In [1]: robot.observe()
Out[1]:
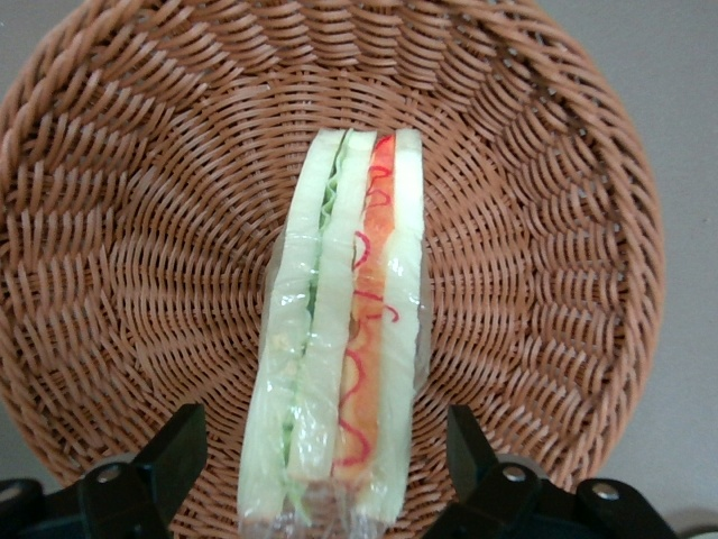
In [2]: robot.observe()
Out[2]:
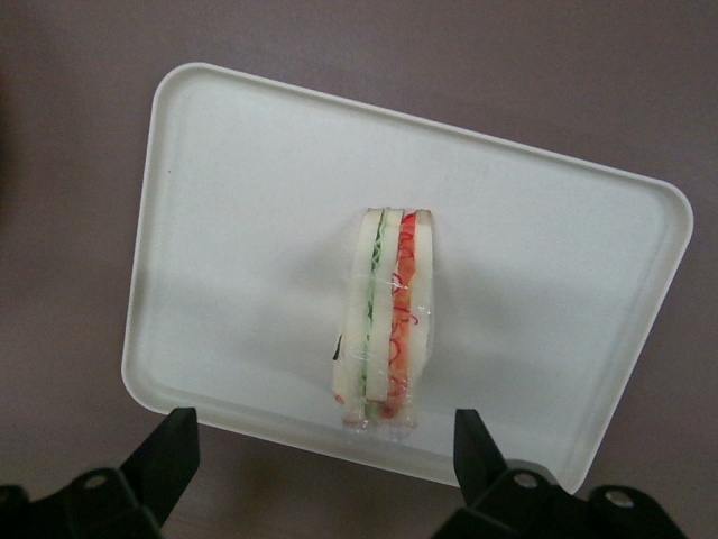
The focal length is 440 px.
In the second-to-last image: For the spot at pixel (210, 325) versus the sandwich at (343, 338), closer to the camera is the sandwich at (343, 338).
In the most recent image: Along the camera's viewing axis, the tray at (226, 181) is 12.4 in out.
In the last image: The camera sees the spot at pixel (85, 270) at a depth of 13.3 in.
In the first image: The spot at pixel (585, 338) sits 7.9 in from the camera.
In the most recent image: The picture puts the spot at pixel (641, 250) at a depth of 12.2 in.
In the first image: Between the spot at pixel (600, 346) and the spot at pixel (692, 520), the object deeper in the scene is the spot at pixel (692, 520).
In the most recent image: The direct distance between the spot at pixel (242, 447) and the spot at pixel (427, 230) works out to 9.4 in.
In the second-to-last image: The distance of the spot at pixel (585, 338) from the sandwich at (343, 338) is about 5.0 in.
